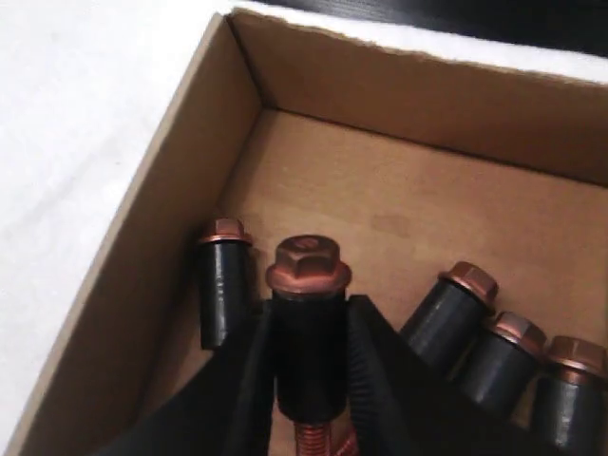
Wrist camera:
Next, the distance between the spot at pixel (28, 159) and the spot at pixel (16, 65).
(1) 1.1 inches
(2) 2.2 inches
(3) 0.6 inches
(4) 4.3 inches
2
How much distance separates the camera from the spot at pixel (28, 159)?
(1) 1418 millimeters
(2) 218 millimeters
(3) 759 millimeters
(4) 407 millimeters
2
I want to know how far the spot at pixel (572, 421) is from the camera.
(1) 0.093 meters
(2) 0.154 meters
2
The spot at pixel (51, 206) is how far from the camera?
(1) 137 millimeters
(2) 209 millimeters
2
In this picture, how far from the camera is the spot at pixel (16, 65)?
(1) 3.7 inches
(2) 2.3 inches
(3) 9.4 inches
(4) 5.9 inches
3
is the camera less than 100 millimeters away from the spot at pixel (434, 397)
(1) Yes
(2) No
1
